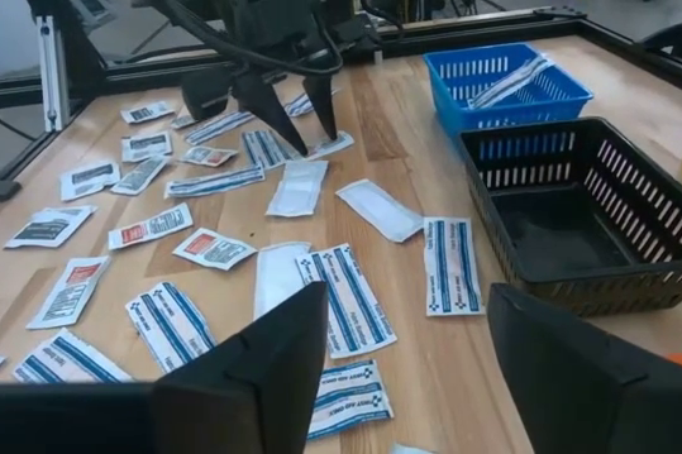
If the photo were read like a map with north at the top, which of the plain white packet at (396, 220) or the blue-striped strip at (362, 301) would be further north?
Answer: the plain white packet
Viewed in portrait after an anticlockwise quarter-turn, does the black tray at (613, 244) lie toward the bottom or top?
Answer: top
